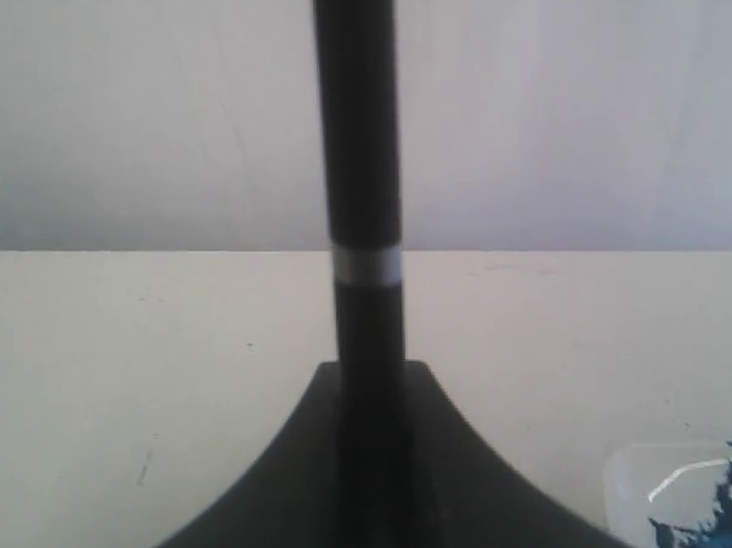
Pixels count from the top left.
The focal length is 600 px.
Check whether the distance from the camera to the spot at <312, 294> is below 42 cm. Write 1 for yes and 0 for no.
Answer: 0
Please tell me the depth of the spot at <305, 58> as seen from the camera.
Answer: 59.1 cm or so.
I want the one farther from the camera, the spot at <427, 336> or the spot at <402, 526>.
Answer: That's the spot at <427, 336>.
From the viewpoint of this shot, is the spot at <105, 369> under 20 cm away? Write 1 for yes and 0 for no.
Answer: 0
